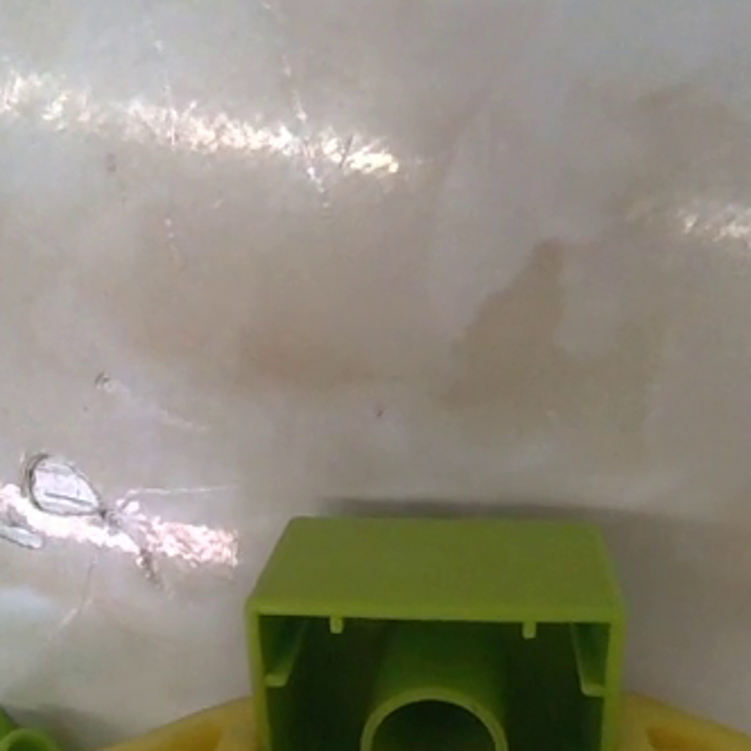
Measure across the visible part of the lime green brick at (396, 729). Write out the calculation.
Real size ≈ 3.1 cm
Edge pixels: (261, 729), (614, 729)
Apparent size = 614 - 261 = 353 px
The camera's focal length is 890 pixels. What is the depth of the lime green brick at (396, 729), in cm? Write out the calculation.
Distance = focal length × real size / apparent size = 890 × 3.1 / 353 = 7.8 cm
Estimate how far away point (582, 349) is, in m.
0.089
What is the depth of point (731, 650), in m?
0.096
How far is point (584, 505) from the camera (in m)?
0.093
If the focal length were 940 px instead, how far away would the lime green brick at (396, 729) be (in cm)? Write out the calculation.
Distance = focal length × real size / apparent size = 940 × 3.1 / 353 = 8.3 cm
